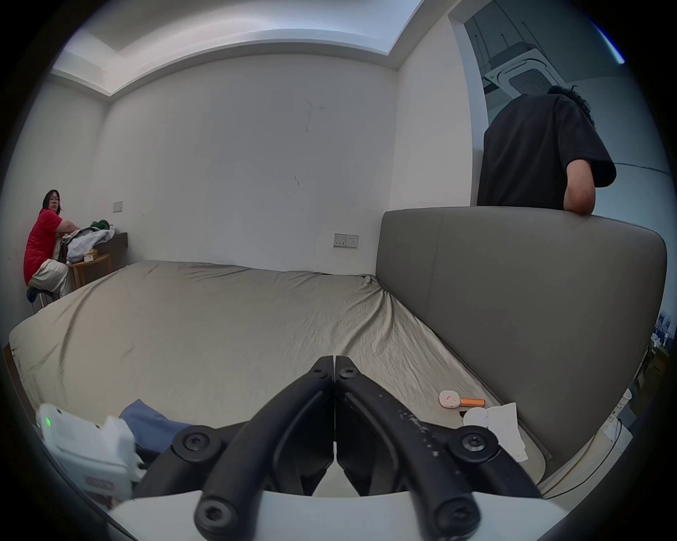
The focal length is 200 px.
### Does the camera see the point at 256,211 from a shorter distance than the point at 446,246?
no

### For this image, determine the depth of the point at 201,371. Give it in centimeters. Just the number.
39.9

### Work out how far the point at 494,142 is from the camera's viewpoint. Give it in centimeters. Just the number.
42.6

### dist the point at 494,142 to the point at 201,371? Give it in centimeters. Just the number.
109.5

